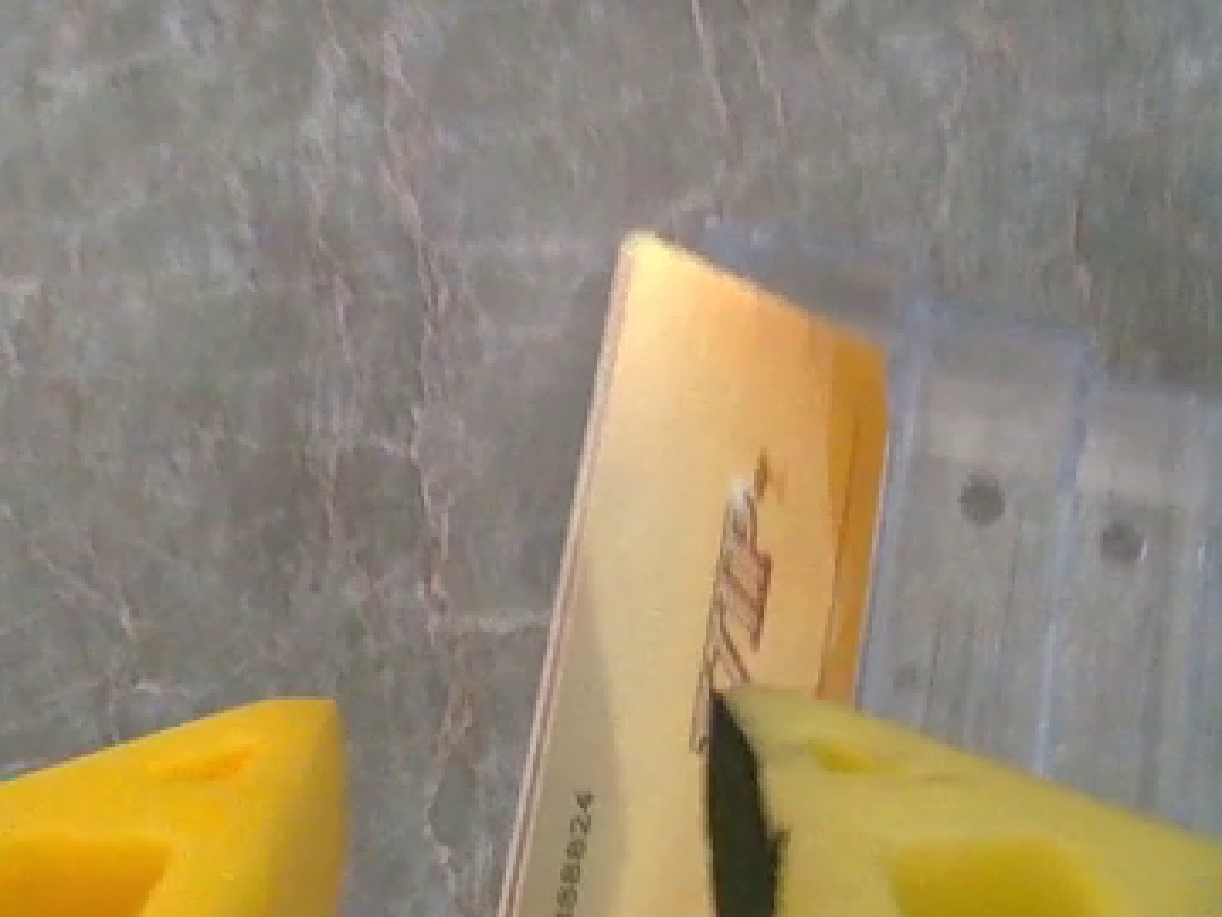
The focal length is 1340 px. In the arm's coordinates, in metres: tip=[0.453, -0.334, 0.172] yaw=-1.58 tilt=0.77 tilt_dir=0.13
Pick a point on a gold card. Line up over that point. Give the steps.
Gold card: pixel (728, 572)
Where the gripper would land: (571, 743)
Gap right in the image: about 0.017 m
Gap up in the image: about 0.017 m
Image right, in the arm's axes = (cos(yaw), sin(yaw)) = (cos(-1.58), sin(-1.58)) = (-0.009, -1.000)
Image up, in the arm's axes = (-sin(yaw), cos(yaw)) = (1.000, -0.009)
Move = gap right * image right + gap up * image up = 0.017 * (-0.009, -1.000) + 0.017 * (1.000, -0.009) = (0.017, -0.017) m
Target = tip + move = (0.453, -0.334) + (0.017, -0.017) = (0.470, -0.351) m
Distance to move = sqrt(0.017^2 + (-0.017)^2) = 0.024 m
Lined up before moving (within 0.02 m)? 0.024 >= 0.02, so no
